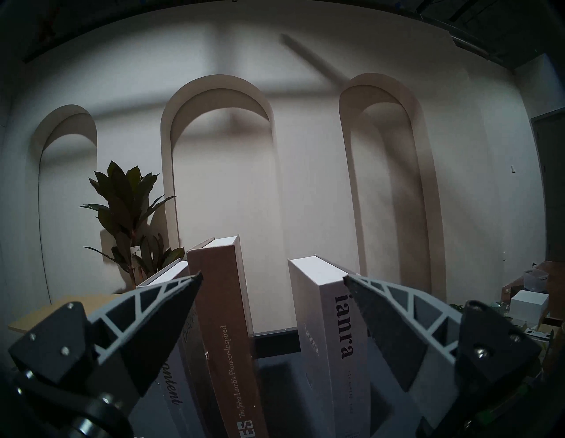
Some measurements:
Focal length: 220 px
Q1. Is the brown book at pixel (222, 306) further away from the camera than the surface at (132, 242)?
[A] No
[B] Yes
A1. A

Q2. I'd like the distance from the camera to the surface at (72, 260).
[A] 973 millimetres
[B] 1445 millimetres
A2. B

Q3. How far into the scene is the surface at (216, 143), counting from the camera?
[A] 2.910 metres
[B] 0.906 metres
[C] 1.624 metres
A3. C

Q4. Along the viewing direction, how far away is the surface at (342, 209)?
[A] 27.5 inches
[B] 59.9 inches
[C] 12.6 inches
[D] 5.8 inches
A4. B

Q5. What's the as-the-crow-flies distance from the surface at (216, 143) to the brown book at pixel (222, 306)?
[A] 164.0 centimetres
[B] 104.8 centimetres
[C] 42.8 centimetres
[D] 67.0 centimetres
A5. A

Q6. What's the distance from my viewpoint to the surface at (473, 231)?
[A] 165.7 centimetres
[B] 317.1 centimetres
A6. A

